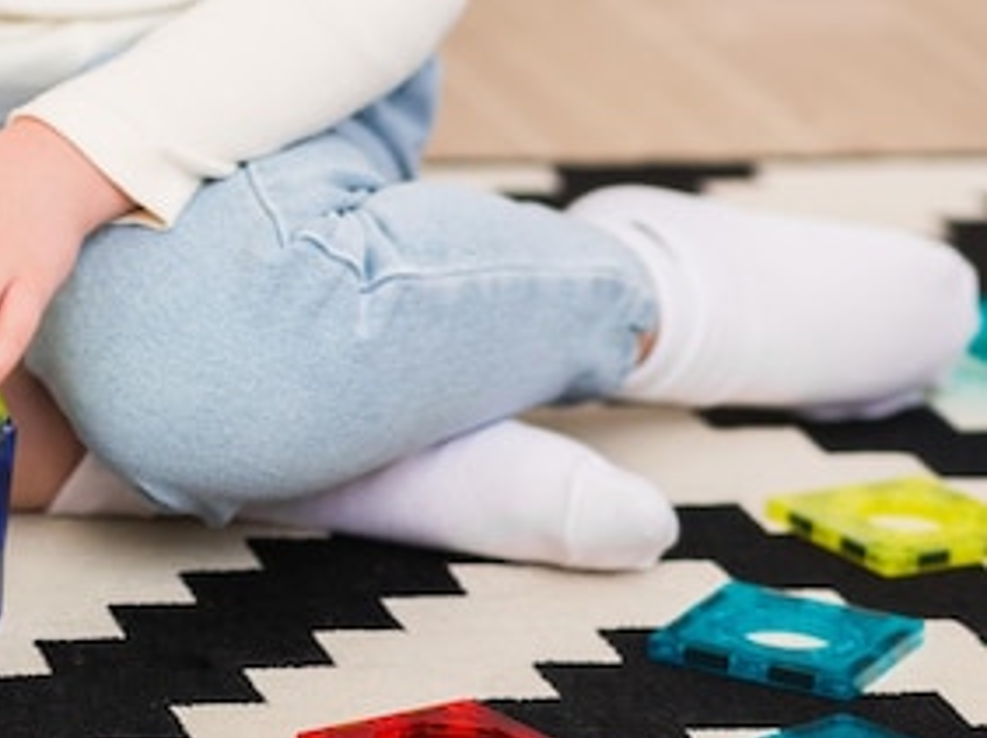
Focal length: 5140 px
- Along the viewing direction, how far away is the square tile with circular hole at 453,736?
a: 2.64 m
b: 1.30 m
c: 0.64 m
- b
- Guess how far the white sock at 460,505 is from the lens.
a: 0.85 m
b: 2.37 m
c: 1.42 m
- c
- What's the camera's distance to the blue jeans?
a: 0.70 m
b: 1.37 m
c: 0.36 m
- b
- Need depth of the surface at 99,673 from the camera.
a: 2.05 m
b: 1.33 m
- b
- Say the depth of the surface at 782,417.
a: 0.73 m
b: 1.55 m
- b
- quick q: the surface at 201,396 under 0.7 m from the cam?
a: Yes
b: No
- b
